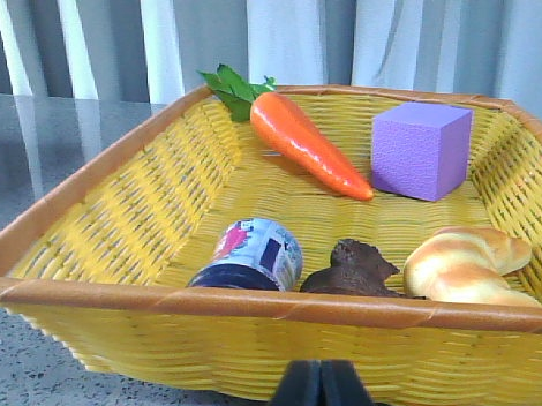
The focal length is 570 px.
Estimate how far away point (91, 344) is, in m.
0.217
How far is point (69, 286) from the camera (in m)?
0.191
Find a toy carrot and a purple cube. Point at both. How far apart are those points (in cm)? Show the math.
Toy carrot: at (280, 121), depth ~ 47.1 cm
Purple cube: at (419, 138), depth ~ 43.1 cm
Difference in the image plane ~ 11.0 cm
Depth difference = 47.1 - 43.1 = 4.0 cm
Total distance = sqrt(difference in the image plane**2 + depth difference**2) = sqrt(11.0**2 + 4.0**2) = 11.7 cm
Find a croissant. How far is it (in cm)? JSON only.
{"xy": [459, 265], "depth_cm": 28.6}
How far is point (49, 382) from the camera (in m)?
0.265
